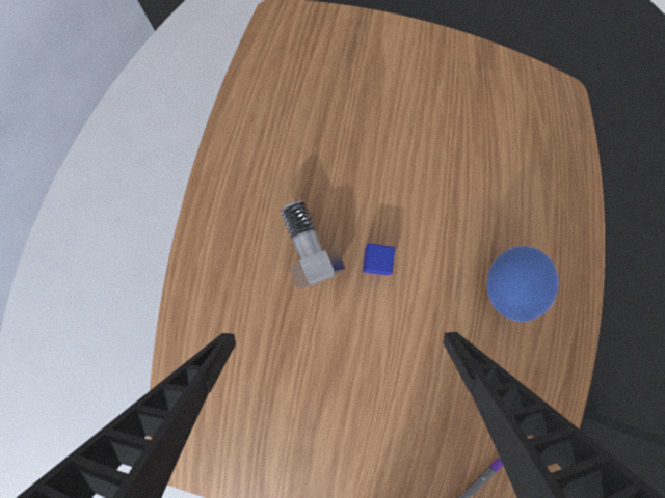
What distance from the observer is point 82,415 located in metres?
0.212

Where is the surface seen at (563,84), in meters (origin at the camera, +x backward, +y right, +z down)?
(-0.281, 0.270, -0.193)

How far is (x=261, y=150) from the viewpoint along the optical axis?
25.2 centimetres

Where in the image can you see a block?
[378,259]

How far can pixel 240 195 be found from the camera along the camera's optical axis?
24.6 cm

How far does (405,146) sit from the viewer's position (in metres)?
0.257

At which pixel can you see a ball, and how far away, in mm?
[523,283], 191 mm

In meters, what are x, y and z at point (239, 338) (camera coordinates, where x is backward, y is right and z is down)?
(-0.230, -0.069, 0.067)

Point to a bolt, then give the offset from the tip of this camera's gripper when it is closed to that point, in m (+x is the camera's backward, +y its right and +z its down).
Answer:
(309, 248), offset (-0.087, -0.018, -0.038)

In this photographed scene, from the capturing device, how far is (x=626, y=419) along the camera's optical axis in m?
1.023

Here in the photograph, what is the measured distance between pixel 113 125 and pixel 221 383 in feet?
0.851

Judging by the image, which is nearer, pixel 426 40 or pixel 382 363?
pixel 382 363

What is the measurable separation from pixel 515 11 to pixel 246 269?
211.6 centimetres

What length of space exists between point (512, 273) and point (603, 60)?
2.342 m

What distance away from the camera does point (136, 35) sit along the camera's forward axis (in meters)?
0.413

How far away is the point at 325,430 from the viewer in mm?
222

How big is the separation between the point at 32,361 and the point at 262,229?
0.918 ft

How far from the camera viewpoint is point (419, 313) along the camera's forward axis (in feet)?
0.780

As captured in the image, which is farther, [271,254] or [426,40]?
[426,40]
